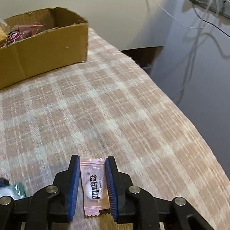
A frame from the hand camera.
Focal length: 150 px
Which sits in front relative to the camera, the pink candy sachet at (94, 186) or the cloth-covered table at (64, 114)? pink candy sachet
What distance is the green candy at (4, 192) from the camera at, in m? Number only. 0.090
Which object has the greater depth, pixel (45, 155) or the cardboard box at (10, 64)? cardboard box at (10, 64)
What is the distance between the pink candy sachet at (94, 186) and the green candy at (4, 192), measured point to point, in m? Number only. 0.078
Pixel (15, 129) vs pixel (50, 185): is the first one farther from the camera? yes
How far off is pixel (129, 225) from whoever took this picture, in m? Number only. 0.098
Let me know the depth of pixel (8, 117). (Unit: m) Number only. 0.140
Give an estimate of the distance between the cardboard box at (10, 64) and the cloth-covered table at (64, 114). (Unit: m) Number only. 0.095
